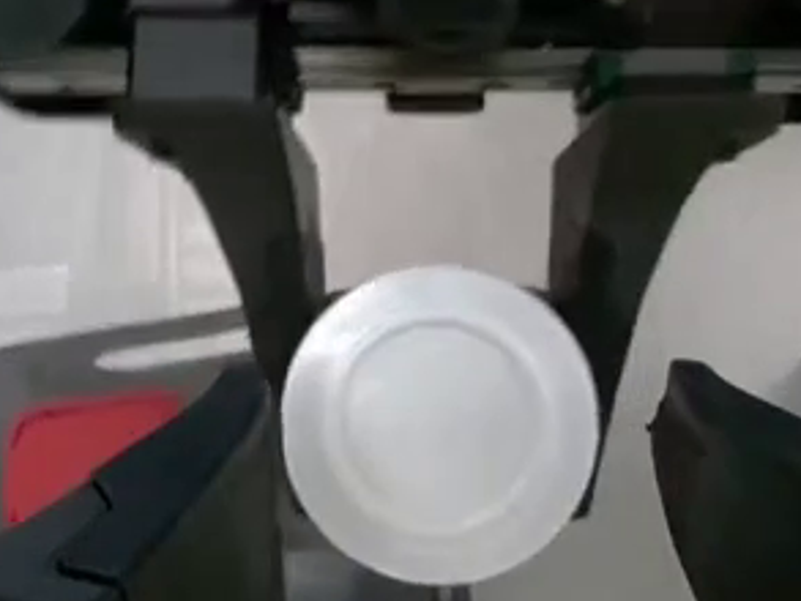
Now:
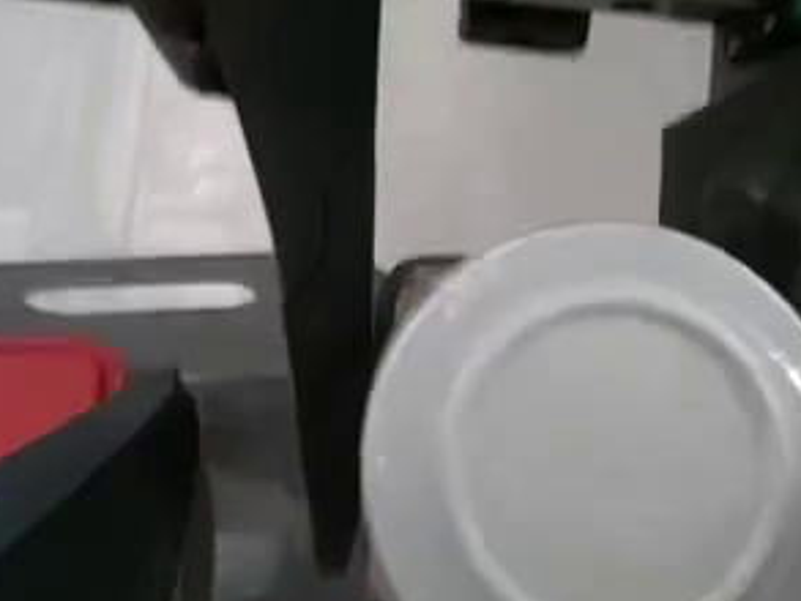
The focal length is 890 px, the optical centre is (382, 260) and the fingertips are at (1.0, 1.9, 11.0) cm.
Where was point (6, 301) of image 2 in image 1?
[80, 365]
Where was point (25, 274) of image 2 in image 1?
[91, 341]
